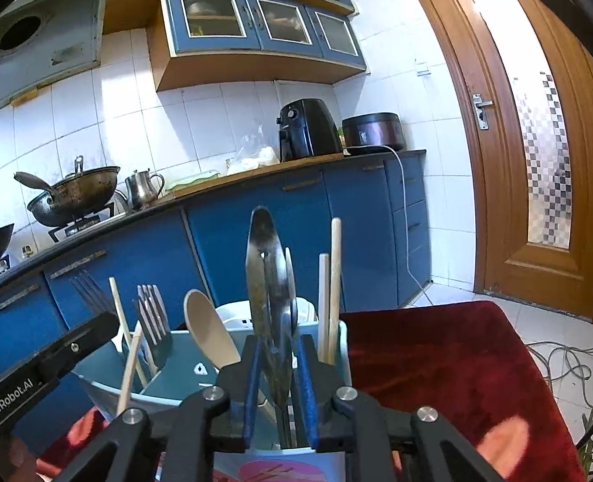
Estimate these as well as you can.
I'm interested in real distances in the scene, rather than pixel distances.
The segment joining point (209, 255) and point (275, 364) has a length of 55.7 cm.
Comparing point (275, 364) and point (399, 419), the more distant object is point (275, 364).
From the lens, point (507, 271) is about 108.7 cm away.
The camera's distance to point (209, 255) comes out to 65.4 cm.
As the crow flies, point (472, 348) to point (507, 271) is 123.5 cm.
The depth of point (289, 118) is 106.6 cm.
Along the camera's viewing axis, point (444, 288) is 139.6 cm out.
